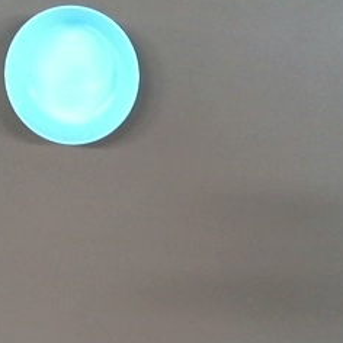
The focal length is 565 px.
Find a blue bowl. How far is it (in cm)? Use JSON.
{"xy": [71, 76], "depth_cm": 53.6}
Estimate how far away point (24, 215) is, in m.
0.581
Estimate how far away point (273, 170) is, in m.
0.575
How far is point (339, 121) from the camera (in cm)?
56.2
